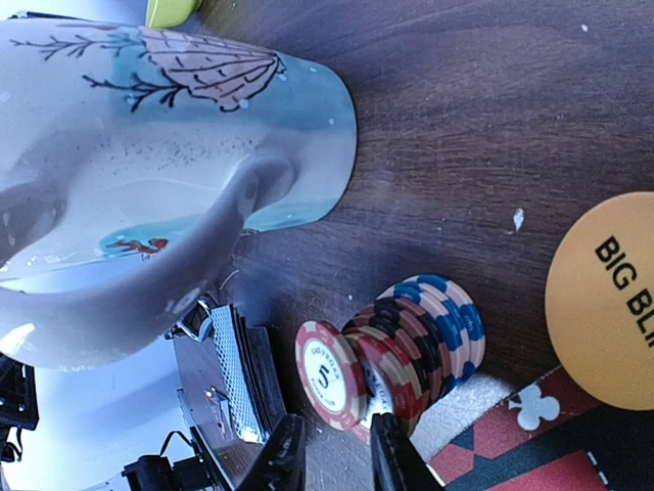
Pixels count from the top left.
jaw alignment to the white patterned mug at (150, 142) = left: 50mm, up: 79mm
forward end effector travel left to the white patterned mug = 22mm
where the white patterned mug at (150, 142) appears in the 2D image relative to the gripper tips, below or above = above
